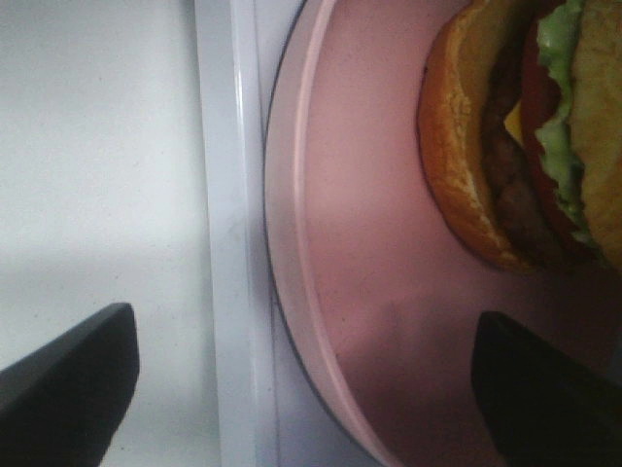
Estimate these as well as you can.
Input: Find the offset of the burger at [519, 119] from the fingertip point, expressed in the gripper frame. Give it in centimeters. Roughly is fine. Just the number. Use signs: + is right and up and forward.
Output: (7, 5, 5)
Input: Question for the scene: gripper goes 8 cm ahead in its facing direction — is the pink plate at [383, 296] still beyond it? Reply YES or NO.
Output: NO
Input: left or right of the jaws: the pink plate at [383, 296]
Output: right
